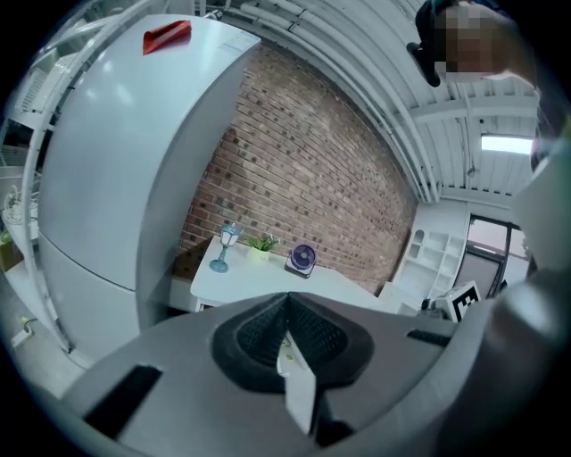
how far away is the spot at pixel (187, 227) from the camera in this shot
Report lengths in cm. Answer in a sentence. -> The photo places the spot at pixel (187, 227) at a depth of 76.1 cm.
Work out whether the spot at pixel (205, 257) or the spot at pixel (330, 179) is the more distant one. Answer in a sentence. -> Of the pair the spot at pixel (205, 257) and the spot at pixel (330, 179), the one farther out is the spot at pixel (330, 179).
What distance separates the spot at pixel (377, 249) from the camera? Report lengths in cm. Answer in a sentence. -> From the viewpoint of this photo, the spot at pixel (377, 249) is 171.6 cm away.
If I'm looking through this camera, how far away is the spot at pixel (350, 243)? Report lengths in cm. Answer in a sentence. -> The spot at pixel (350, 243) lies at roughly 140.9 cm from the camera.
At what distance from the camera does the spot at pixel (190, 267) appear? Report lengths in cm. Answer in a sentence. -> The spot at pixel (190, 267) lies at roughly 81.5 cm from the camera.
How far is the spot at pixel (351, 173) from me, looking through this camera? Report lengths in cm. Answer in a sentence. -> From where the picture was taken, the spot at pixel (351, 173) is about 120.7 cm away.
